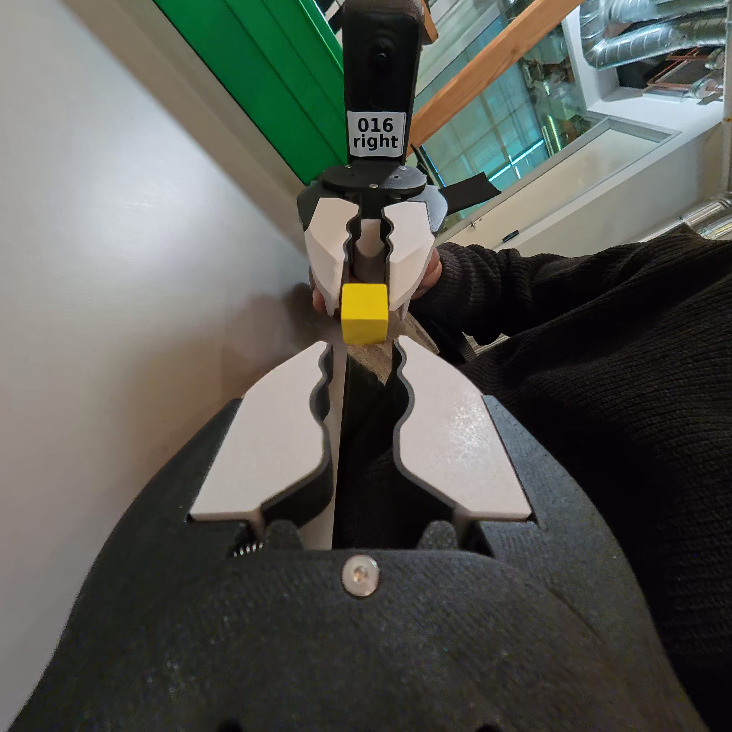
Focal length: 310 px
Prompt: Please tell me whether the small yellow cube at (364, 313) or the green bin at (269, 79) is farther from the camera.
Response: The green bin.

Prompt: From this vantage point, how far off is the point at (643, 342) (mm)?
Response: 258 millimeters.

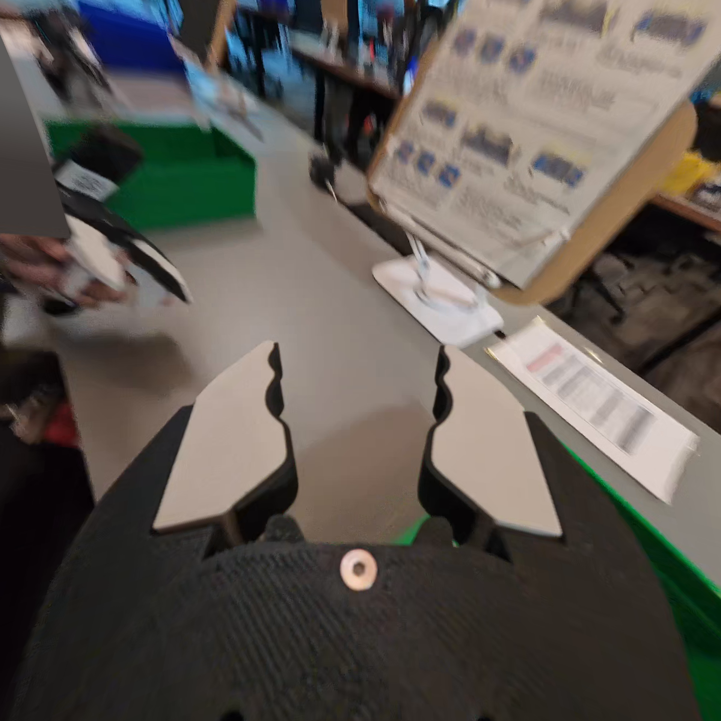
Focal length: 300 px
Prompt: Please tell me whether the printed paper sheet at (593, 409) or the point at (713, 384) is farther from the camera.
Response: The point at (713, 384).

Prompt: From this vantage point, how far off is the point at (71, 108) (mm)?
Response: 803 millimeters.

